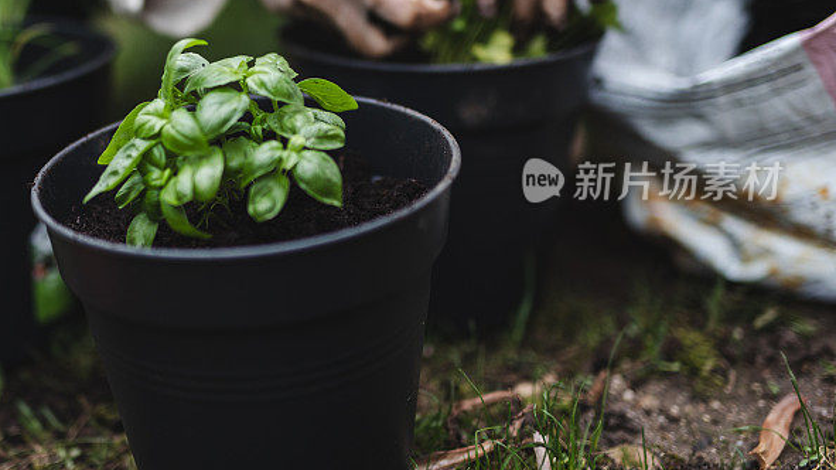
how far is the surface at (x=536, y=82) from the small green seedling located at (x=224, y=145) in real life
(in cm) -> Looks like 23 cm.
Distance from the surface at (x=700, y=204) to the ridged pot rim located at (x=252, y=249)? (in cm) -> Just about 41 cm.
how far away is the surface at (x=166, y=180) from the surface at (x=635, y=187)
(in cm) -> About 42 cm.
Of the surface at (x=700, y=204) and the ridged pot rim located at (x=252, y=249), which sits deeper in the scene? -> My answer is the surface at (x=700, y=204).
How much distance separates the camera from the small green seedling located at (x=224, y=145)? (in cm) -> Maybe 56 cm.
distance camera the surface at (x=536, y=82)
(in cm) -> Roughly 72 cm from the viewpoint.
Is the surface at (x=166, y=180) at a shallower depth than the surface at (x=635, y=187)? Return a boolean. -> true
